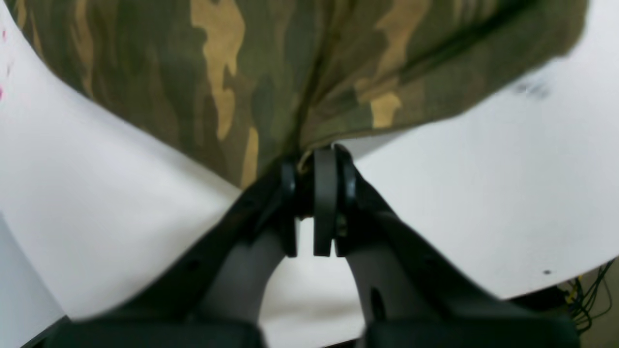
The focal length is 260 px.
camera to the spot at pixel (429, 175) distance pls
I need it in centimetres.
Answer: 14.0 centimetres
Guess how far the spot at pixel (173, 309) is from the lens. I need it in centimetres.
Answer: 5.0 centimetres
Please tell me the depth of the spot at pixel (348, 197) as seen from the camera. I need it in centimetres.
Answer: 8.9 centimetres
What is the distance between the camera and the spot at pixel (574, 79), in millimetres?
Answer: 108 millimetres
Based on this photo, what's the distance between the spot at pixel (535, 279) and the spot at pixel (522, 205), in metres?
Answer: 0.043 metres
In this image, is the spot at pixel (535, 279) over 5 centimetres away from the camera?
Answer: yes
